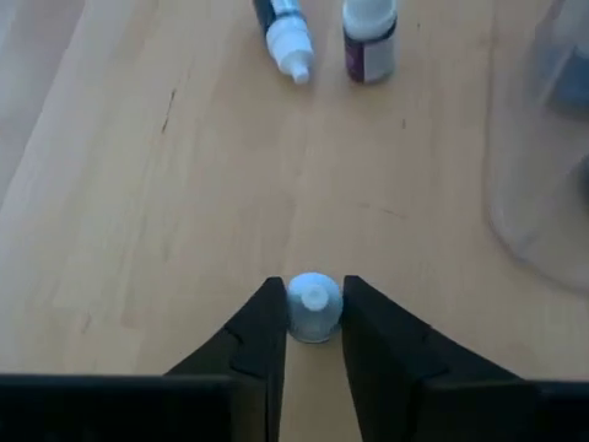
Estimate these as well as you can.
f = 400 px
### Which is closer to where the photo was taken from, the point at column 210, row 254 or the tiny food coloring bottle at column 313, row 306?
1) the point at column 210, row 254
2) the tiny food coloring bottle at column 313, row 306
2

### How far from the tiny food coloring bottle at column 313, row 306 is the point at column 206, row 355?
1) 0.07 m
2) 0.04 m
2

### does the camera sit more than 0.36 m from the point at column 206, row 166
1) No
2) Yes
1

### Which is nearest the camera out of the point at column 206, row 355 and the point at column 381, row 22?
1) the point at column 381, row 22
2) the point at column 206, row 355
2

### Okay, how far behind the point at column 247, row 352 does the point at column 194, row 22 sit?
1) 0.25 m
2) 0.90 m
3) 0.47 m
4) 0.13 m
4

